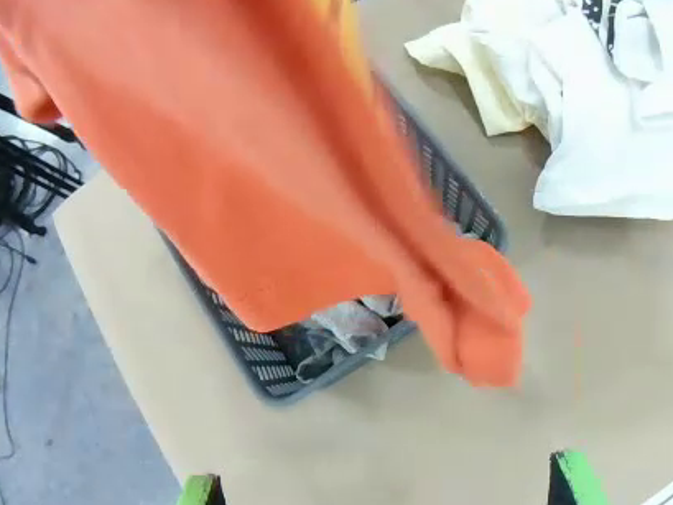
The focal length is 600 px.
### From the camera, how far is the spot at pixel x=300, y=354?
I'd estimate 549 millimetres.

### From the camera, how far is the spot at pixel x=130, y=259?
I'd estimate 611 millimetres.

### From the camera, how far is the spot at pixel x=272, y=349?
I'd estimate 527 millimetres.

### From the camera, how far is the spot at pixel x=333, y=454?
I'd estimate 529 millimetres.

